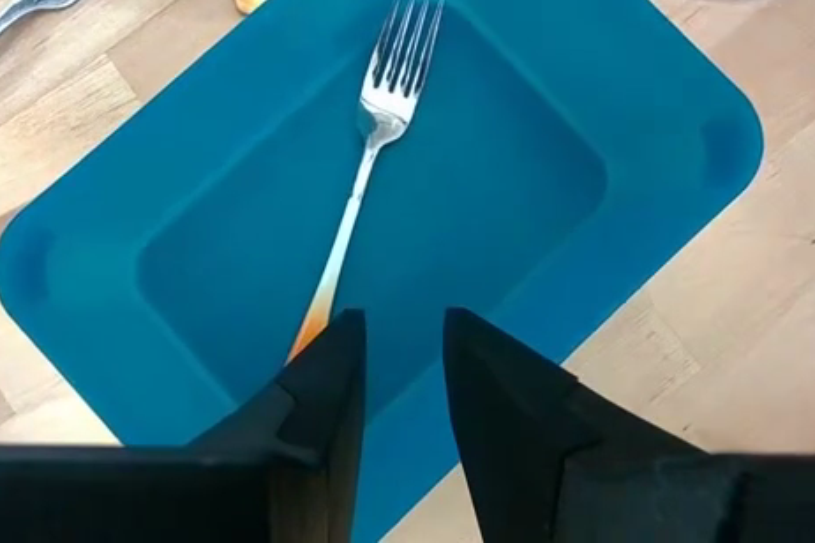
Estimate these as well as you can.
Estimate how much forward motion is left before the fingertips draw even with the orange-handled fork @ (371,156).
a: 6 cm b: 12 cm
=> b: 12 cm
